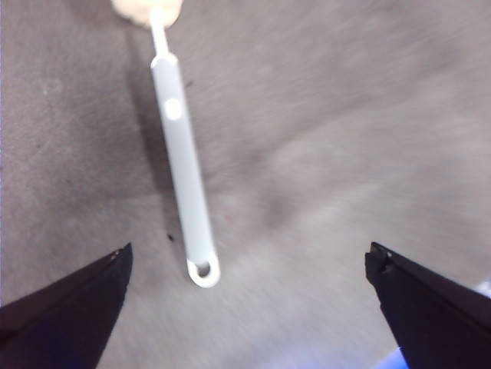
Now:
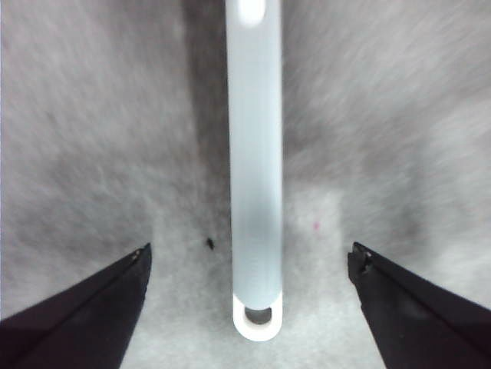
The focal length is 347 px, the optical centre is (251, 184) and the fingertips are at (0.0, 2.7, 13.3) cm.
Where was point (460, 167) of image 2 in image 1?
[293, 174]
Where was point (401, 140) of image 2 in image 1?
[260, 165]
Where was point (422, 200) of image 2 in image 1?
[278, 193]
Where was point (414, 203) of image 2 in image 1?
[274, 195]
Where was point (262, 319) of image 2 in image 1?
[207, 272]
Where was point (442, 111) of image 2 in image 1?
[276, 149]
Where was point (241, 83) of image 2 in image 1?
[175, 146]
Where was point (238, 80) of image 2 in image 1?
[173, 145]
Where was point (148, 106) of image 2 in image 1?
[124, 167]
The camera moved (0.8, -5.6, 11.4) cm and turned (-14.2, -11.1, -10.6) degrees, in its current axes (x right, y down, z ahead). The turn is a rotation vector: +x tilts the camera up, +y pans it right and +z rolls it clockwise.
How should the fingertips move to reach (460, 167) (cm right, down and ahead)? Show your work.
Same point in image 1: (293, 174)
Lens distortion: small
Without the rotation = (293, 174) rotated by (14.2, 11.1, 10.6) degrees = (376, 99)
Disparity in x = 376 - 460 = -84 px
Pixels from centre = 376 - 251 = 125 px
Depth = (focal length × move right - pixels from centre × move ahead) / disparity = (347 × 0.8 - 125 × 11.4) / (-84) = (277.6 - 1425) / (-84) = -1147.4 / (-84) = 13.7 cm
Right of the camera = (x - centre x) × depth / focal length = (460 - 251) × 13.7 / 347 = 8.3 cm
Down from the camera = (y - centre y) × depth / focal length = (167 - 184) × 13.7 / 347 = -0.7 cm
Offset = (right, down, depth) - fingertips = (8.3, -0.7, 13.7) - (0.0, 2.7, 13.3) = (8.3, -3.4, 0.4) cm
Would closing now pinch that exact spot? no
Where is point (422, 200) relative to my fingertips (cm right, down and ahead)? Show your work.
Same point in image 1: (278, 193)
Lens distortion: small
Without the rotation = (278, 193) rotated by (14.2, 11.1, 10.6) degrees = (355, 116)
Disparity in y = 116 - 200 = -84 px
Pixels from centre = 116 - 184 = -68 px
Depth = (focal length × move down - pixels from centre × move ahead) / disparity = (347 × (-5.6) - (-68) × 11.4) / (-84) = (-1943.2 - (-775.2)) / (-84) = -1168 / (-84) = 13.9 cm
Right of the camera = (x - centre x) × depth / focal length = (422 - 251) × 13.9 / 347 = 6.8 cm
Down from the camera = (y - centre y) × depth / focal length = (200 - 184) × 13.9 / 347 = 0.6 cm
Offset = (right, down, depth) - fingertips = (6.8, 0.6, 13.9) - (0.0, 2.7, 13.3) = (6.8, -2.1, 0.6) cm
Would closing now pinch that exact spot? no
